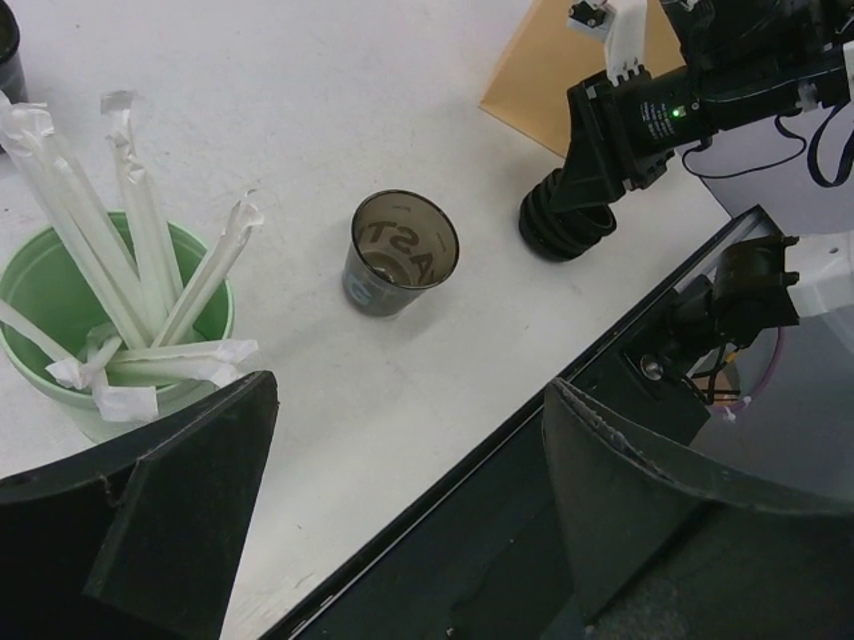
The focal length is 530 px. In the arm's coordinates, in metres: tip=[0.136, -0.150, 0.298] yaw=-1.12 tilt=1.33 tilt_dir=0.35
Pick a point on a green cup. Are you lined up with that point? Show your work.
Green cup: pixel (43, 283)
Where the gripper would land if lowered straight down: (276, 492)
Gap right in the image ~ -0.147 m
Gap up in the image ~ 0.084 m
Image right, in the arm's axes = (cos(yaw), sin(yaw)) = (cos(-1.12), sin(-1.12)) = (0.436, -0.900)
Image up, in the arm's axes = (-sin(yaw), cos(yaw)) = (0.900, 0.436)
Move = gap right * image right + gap up * image up = -0.147 * (0.436, -0.900) + 0.084 * (0.900, 0.436) = (0.012, 0.169) m
New position = tip + move = (0.136, -0.150) + (0.012, 0.169) = (0.148, 0.019) m
Length of the move = sqrt(0.012**2 + 0.169**2) = 0.169 m
Lined up (within 0.02 m)? 0.169 >= 0.02, so no
